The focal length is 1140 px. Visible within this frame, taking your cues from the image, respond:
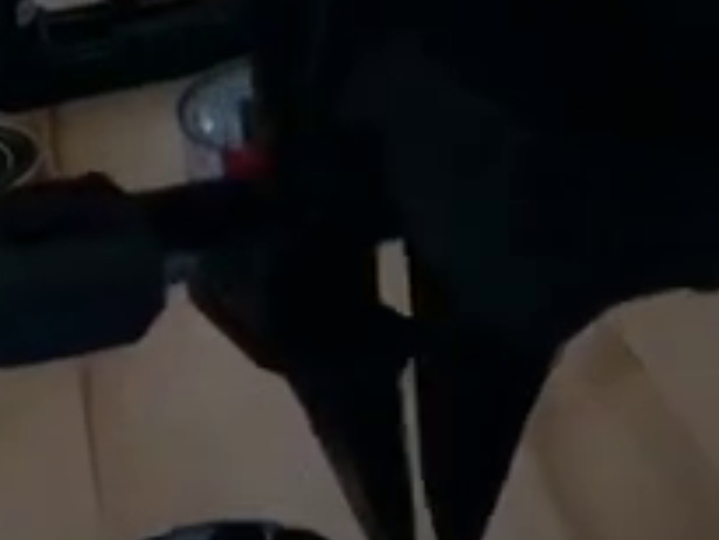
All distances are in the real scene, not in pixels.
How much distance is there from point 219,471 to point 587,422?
11.7cm

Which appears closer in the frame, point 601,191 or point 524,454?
point 601,191

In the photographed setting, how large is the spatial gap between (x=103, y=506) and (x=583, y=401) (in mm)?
158

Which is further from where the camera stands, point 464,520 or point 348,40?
point 464,520

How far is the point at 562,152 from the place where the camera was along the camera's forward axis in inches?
6.55

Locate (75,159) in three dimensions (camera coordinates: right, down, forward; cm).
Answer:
(-13.4, -5.2, 52.9)

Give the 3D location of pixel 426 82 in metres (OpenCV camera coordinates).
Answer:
(0.010, -0.029, 0.187)

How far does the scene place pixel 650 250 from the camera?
0.569 feet

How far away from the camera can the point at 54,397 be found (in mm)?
389

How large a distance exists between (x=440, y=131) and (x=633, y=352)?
0.231 metres

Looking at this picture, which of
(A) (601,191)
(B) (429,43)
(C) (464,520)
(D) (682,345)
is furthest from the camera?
(D) (682,345)

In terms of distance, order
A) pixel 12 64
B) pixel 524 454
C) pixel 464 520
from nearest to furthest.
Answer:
pixel 464 520, pixel 524 454, pixel 12 64

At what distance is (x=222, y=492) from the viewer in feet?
1.147

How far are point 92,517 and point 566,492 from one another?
5.66 inches

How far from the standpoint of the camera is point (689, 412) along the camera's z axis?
373 mm

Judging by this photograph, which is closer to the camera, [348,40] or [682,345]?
[348,40]

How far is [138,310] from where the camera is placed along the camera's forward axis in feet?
0.617

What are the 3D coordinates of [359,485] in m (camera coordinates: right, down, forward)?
(0.000, 0.045, 0.238)

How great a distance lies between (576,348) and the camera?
40.1cm

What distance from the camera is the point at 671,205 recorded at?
0.168 meters

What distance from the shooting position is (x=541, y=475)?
0.353 meters

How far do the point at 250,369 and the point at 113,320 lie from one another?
21.3 cm

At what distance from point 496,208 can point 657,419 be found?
0.683 ft
